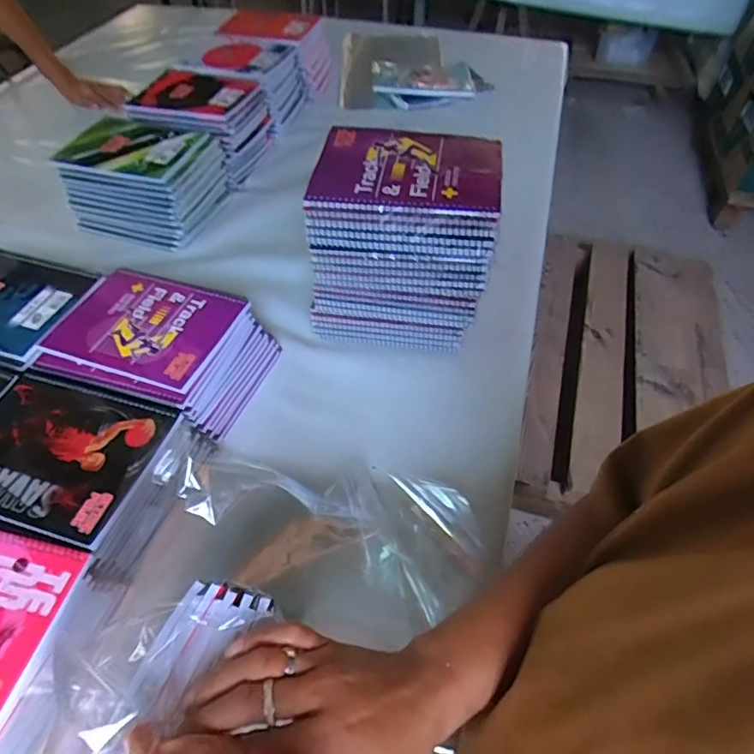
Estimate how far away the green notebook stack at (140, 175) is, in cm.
85.5
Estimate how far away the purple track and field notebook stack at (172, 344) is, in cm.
62.4
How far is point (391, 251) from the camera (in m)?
0.56
